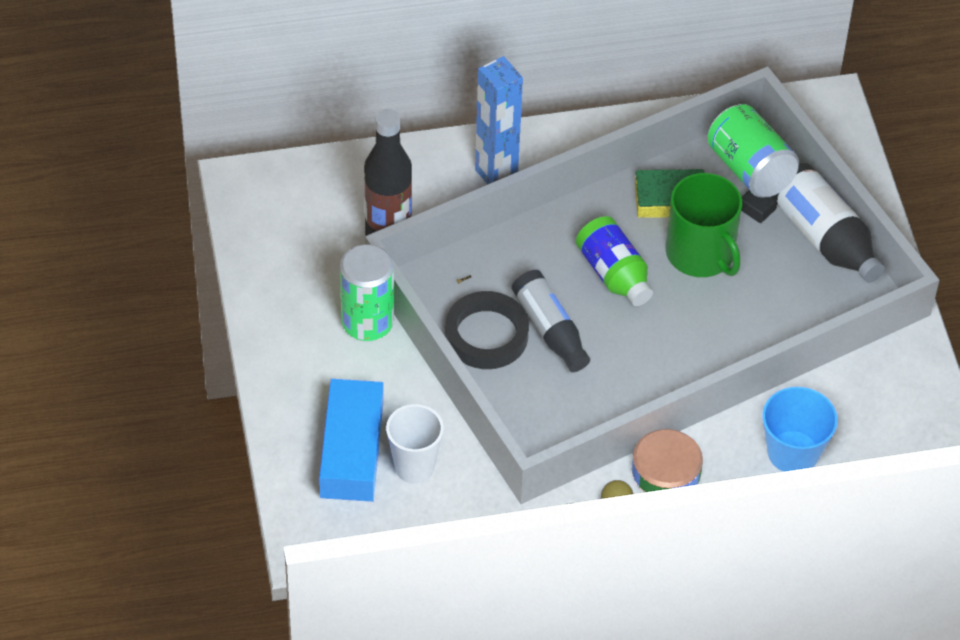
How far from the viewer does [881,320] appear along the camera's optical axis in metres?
3.751

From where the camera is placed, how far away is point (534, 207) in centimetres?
389.3

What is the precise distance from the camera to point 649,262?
384.6cm

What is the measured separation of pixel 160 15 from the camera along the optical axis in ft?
16.317

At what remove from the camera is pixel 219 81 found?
3943mm

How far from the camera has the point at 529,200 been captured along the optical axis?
387.4cm

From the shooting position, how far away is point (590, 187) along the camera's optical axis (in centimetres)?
391.7

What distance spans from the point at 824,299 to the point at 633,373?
274 mm

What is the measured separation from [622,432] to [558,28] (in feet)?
2.103

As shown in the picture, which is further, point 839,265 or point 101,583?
point 101,583

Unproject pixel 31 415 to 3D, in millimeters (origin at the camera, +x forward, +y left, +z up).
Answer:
(4495, 673, -143)

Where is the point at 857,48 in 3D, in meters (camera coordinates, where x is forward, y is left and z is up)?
(4.964, -0.625, 0.450)

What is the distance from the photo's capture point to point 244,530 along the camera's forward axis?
438.3 centimetres

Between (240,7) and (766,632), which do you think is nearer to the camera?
(766,632)

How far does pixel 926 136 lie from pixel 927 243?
220 millimetres

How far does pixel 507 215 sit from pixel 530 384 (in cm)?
26.1

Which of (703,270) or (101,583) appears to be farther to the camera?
(101,583)
